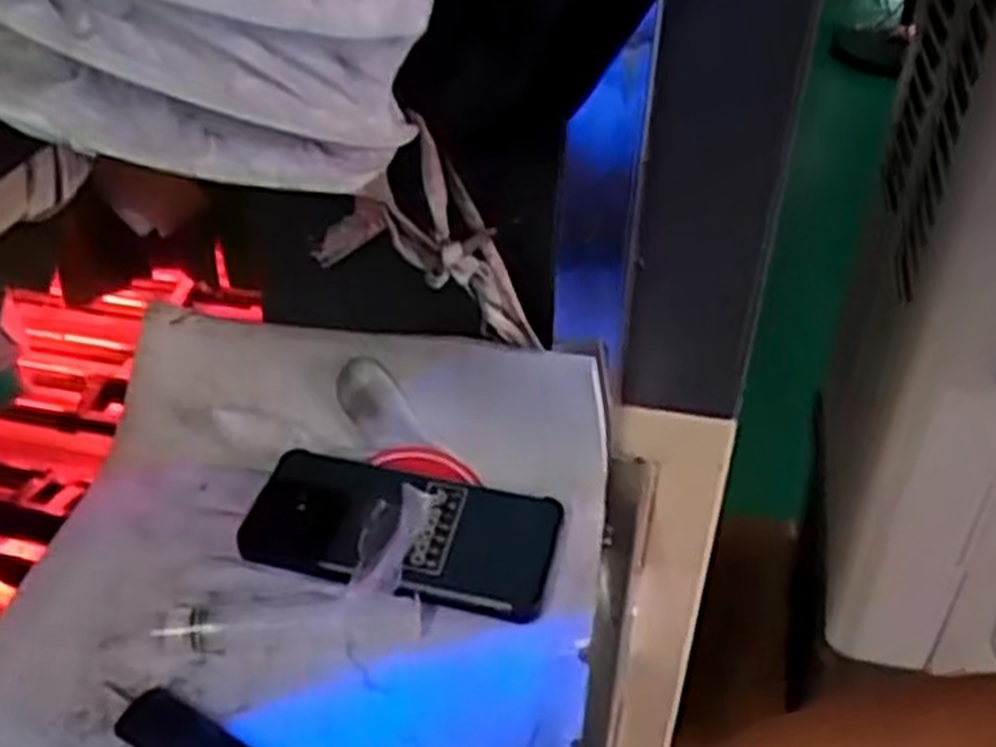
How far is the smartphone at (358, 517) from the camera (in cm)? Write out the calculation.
Edges: (251, 505), (552, 563)
True span across the line of sight ≈ 16.6 cm
Apparent span = √((552 − 251)² + (563 − 505)²) = 307 px
Focal length ≈ 1040 px
Distance = focal length × true span / apparent span = 1040 × 16.6 / 307 = 56.2 cm
